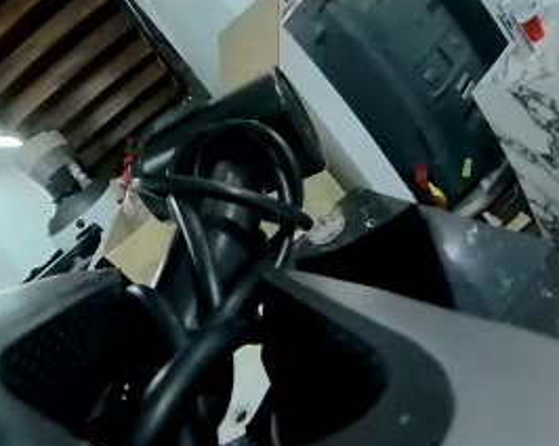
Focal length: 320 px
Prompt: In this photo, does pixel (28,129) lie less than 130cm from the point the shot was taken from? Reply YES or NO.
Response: NO.

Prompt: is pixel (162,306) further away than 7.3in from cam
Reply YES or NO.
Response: NO.

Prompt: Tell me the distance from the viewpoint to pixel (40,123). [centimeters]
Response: 182.0cm.

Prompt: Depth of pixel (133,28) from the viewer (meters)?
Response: 1.673m.

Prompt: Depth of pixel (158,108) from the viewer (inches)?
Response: 95.3in.

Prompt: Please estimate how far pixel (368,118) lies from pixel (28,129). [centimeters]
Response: 223.0cm.

